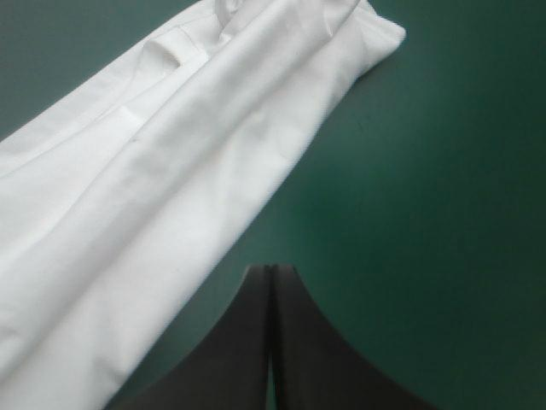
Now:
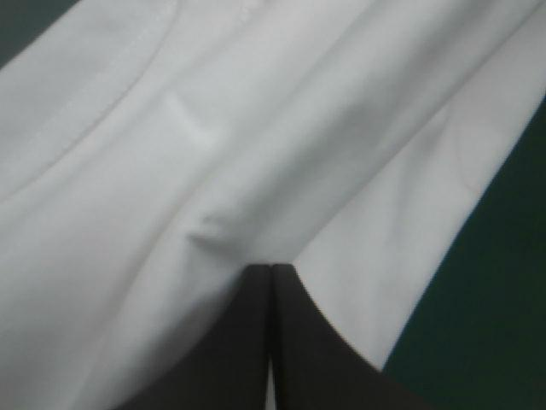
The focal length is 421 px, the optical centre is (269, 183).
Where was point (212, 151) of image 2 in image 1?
[140, 137]
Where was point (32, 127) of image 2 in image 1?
[67, 125]
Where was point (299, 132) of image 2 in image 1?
[179, 129]
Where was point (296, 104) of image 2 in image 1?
[180, 119]
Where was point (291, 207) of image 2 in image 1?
[176, 162]
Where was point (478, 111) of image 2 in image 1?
[293, 129]
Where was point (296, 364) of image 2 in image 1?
on the gripper
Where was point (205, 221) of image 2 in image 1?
[132, 161]
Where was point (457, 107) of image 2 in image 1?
[281, 127]
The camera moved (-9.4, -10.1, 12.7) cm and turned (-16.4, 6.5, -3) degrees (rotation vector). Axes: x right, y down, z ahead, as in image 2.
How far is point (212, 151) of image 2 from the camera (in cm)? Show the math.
Match in image 1: (140, 137)
Lens distortion: small
Corrected for the turn = (140, 137) rotated by (16.4, -6.5, 3) degrees = (79, -7)
Parallax in y = -7 - 151 = -158 px
Pixels from centre = -7 - 183 = -190 px
Depth = (focal length * move down - pixels from centre * move ahead) / parallax = (421 * (-10.1) - (-190) * 12.7) / (-158) = (-4252.1 - (-2413)) / (-158) = -1839.1 / (-158) = 11.6 cm
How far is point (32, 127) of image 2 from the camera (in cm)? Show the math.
Match in image 1: (67, 125)
Lens distortion: small
Corrected for the turn = (67, 125) rotated by (16.4, -6.5, 3) degrees = (-11, -30)
Parallax in y = -30 - 127 = -157 px
Pixels from centre = -30 - 183 = -213 px
Depth = (focal length * move down - pixels from centre * move ahead) / parallax = (421 * (-10.1) - (-213) * 12.7) / (-157) = (-4252.1 - (-2705.1)) / (-157) = -1547 / (-157) = 9.9 cm
